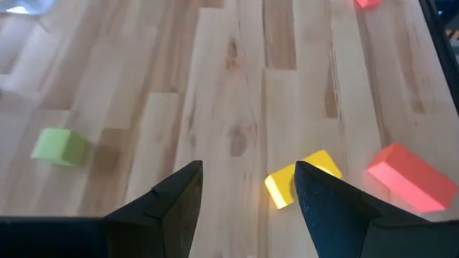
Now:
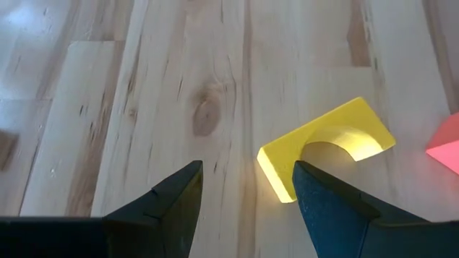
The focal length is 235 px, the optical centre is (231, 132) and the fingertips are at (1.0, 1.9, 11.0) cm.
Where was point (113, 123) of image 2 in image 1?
[180, 147]
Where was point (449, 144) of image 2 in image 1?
[380, 165]
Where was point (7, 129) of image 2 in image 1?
[112, 149]
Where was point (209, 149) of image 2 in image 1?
[241, 165]
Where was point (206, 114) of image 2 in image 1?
[238, 143]
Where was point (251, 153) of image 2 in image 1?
[266, 170]
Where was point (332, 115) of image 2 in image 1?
[311, 159]
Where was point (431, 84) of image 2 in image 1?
[372, 130]
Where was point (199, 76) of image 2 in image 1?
[233, 119]
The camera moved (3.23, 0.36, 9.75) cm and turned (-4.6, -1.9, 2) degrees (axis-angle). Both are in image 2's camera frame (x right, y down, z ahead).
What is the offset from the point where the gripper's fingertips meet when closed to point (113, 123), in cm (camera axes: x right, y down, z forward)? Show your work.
Match in image 1: (180, 147)
Lens distortion: small
Without the rotation = (180, 147) rotated by (4.6, 1.9, -2) degrees = (188, 130)
Parallax in x = 188 − 113 = 75 px
Pixels from centre = 188 − 231 = -43 px
Depth = (focal length × move right − pixels from centre × move ahead) ÷ parallax = (235 × 3.23 − (-43) × 9.75) ÷ 75 = (759.05 − (-419.25)) ÷ 75 = 1178.3 ÷ 75 = 15.7 cm
Right of the camera = (x − centre x) × depth ÷ focal length = (113 − 231) × 15.7 ÷ 235 = -7.9 cm
Down from the camera = (y − centre y) × depth ÷ focal length = (123 − 132) × 15.7 ÷ 235 = -0.6 cm
Offset = (right, down, depth) − fingertips = (-7.9, -0.6, 15.7) − (1.0, 1.9, 11.0) = (-8.9, -2.5, 4.7) cm
If I closed now, would that point be between the fingertips? no
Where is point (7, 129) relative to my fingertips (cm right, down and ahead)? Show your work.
Match in image 1: (112, 149)
Lens distortion: small
Without the rotation = (112, 149) rotated by (4.6, 1.9, -2) degrees = (122, 134)
Parallax in x = 122 − 7 = 115 px
Pixels from centre = 122 − 231 = -109 px
Depth = (focal length × move right − pixels from centre × move ahead) ÷ parallax = (235 × 3.23 − (-109) × 9.75) ÷ 115 = (759.05 − (-1062.75)) ÷ 115 = 1821.8 ÷ 115 = 15.8 cm
Right of the camera ≈ -15.3 cm
Down from the camera ≈ -0.2 cm
Offset = (right, down, depth) − fingertips = (-15.3, -0.2, 15.8) − (1.0, 1.9, 11.0) = (-16.3, -2.1, 4.8) cm
If I closed now, would that point be between the fingertips? no
